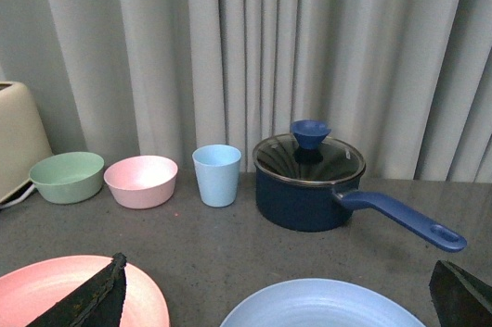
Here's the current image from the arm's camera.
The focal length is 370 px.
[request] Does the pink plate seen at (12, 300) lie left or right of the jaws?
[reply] left
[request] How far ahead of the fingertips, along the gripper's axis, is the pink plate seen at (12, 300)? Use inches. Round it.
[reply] 8
